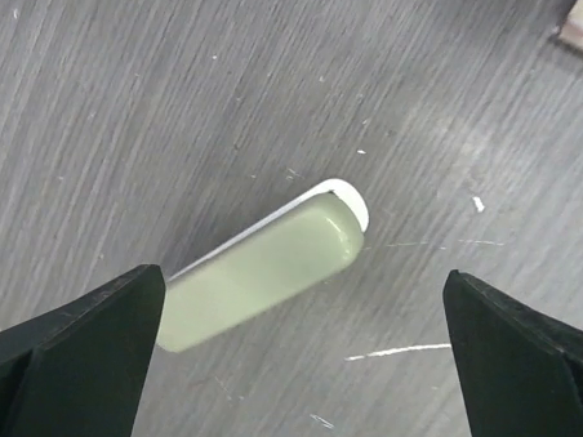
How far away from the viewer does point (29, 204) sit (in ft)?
0.838

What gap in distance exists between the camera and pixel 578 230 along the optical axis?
221mm

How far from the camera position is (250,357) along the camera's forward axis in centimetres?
25.6

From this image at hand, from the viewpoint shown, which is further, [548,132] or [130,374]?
[548,132]

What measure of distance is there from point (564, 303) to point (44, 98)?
0.860 feet

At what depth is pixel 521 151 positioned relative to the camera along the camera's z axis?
0.218m

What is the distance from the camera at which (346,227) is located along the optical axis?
0.593ft

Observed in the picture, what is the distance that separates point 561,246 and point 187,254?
0.573 feet

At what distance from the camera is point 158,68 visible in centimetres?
23.3

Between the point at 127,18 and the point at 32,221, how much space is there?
0.362ft

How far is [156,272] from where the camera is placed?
14.5 centimetres

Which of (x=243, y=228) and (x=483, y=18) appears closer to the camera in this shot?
(x=483, y=18)

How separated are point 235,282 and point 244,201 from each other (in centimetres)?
5.4

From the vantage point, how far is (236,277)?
0.644 feet

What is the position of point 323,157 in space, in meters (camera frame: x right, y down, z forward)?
(0.014, -0.027, 0.231)

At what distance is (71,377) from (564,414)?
85 mm

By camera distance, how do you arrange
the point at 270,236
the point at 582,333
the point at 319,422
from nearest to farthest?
the point at 582,333 < the point at 270,236 < the point at 319,422

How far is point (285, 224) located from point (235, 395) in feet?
0.398

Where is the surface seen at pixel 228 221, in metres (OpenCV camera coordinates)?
(-0.030, 0.001, 0.243)

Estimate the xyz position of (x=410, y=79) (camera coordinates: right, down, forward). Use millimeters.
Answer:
(52, -60, 218)

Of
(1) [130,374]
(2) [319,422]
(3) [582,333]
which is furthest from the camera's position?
(2) [319,422]

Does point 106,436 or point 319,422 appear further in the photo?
point 319,422

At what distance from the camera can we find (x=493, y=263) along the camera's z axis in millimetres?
229
